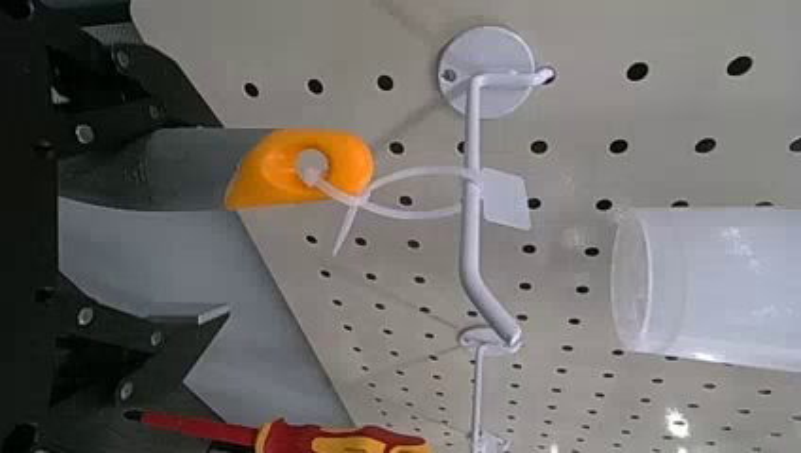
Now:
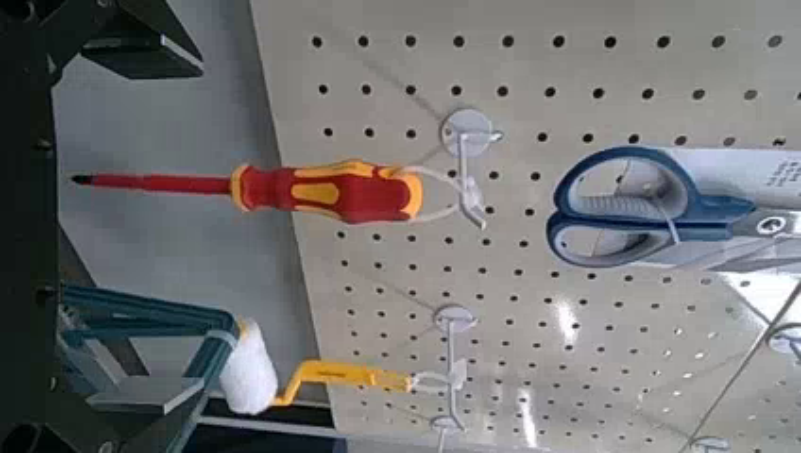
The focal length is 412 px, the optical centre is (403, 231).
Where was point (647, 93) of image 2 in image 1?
hidden
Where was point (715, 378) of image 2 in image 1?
out of view
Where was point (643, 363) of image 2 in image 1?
out of view
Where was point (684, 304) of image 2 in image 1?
out of view
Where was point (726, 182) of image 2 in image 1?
out of view
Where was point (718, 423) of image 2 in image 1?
out of view
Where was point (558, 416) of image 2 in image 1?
out of view
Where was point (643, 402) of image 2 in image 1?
out of view
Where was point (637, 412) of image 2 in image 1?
out of view
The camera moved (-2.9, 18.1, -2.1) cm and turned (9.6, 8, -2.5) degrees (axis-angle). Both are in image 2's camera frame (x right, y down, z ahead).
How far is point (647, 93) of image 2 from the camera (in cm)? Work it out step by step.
Match in image 1: hidden, so can't triangulate
Depth: about 24.9 cm
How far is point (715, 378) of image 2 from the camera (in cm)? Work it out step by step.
Match in image 1: out of view, so can't triangulate
Depth: about 38.2 cm
